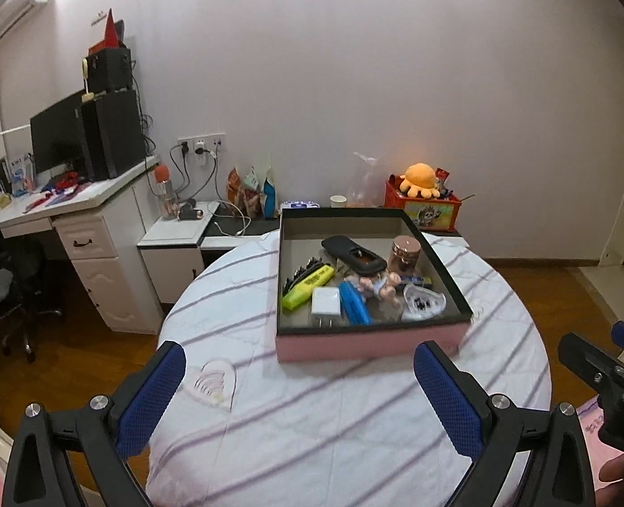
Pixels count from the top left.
Input: Does the blue case located at column 355, row 309 fall at a range of less than 200 millimetres from the camera?
Output: no
Input: Estimate the distance from the camera to the copper jar located at column 405, row 255. (Unit: millimeters) Leave out the unit.
Output: 406
Input: Tell me: the doll located at column 376, row 285 or the pink-sided box located at column 371, row 344, which is nearer the camera?
Output: pink-sided box
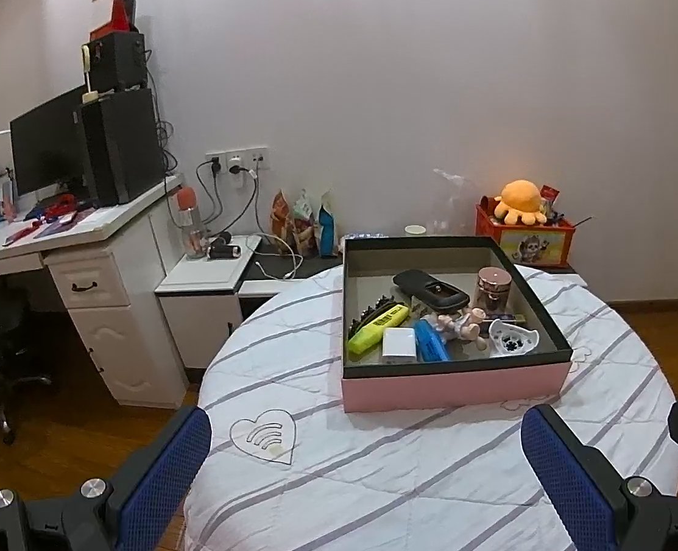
Input: Does the black case located at column 431, row 291 fall at a range of less than 200 millimetres from the camera?
Output: no
Input: Estimate the distance from the camera to the white paw-print dish located at column 512, row 338. (Unit: millimeters) Leave out the unit.
Output: 380
Input: Tell me: the copper jar located at column 494, row 290 or the pink box located at column 454, row 393, which is nearer the camera?
Output: pink box
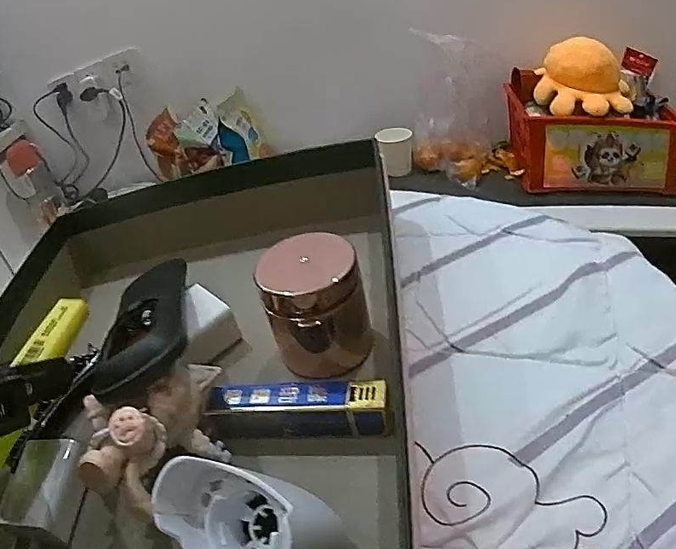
Input: Does the highlighter located at column 55, row 330 fall at a range of less than 500 millimetres from the camera?
Output: yes
Input: Estimate the distance from the camera to the red crate located at column 598, row 147. (Unit: millimeters) Leave out the unit.
Output: 880
Input: Tell me: pixel column 376, row 46 or the white quilt located at column 568, row 424, which is nearer the camera?
Output: white quilt located at column 568, row 424
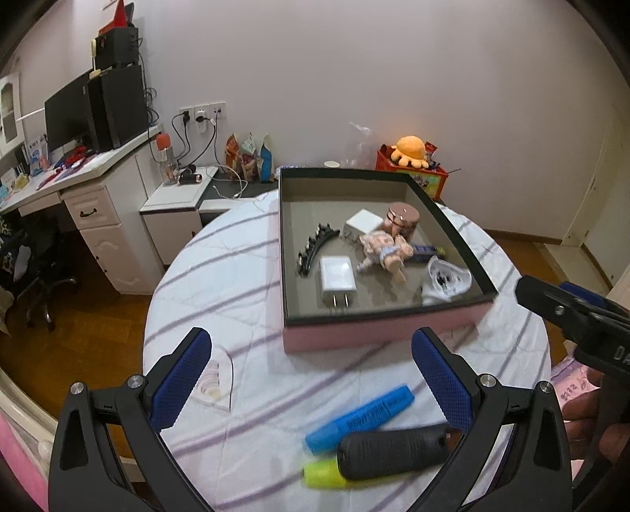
Input: Does the white pouch located at column 447, row 277 fall at a range of less than 160 millimetres from the camera?
Output: no
Input: Estimate the distance from the camera to the pink jar located at column 401, row 218. (Unit: millimeters) Leave out the unit.
Output: 298
Input: Tell me: the blue highlighter located at column 360, row 417 or the black hair clip located at column 315, row 246, which is nearer the camera?
Output: blue highlighter
